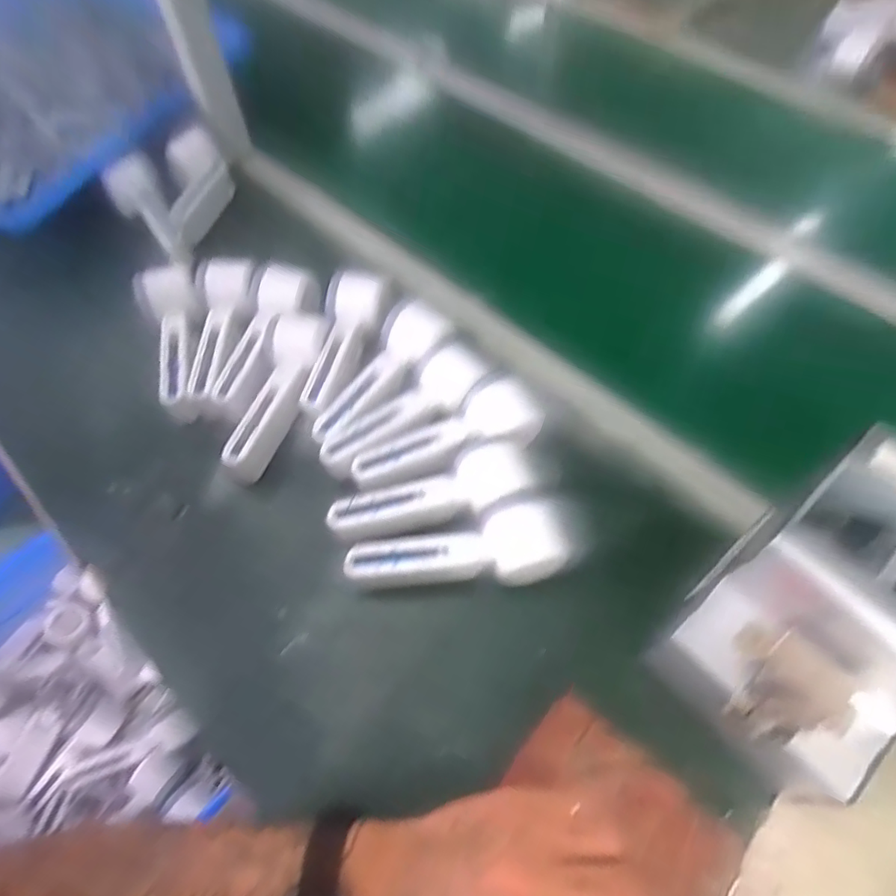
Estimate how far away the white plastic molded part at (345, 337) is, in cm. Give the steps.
Edges: (354, 270), (316, 417)
Actual size ≈ 14.0 cm
Size in pixels = √((354 - 316)² + (417 - 270)²) = 152 px
Focal length ≈ 570 px
Depth = focal length × actual size / size in pixels = 570 × 14.0 / 152 = 52.5 cm
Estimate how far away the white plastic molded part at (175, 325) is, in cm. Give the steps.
Edges: (157, 267), (192, 416)
Actual size ≈ 14.4 cm
Size in pixels = √((192 - 157)² + (416 - 267)²) = 153 px
Depth = focal length × actual size / size in pixels = 570 × 14.4 / 153 = 53.6 cm
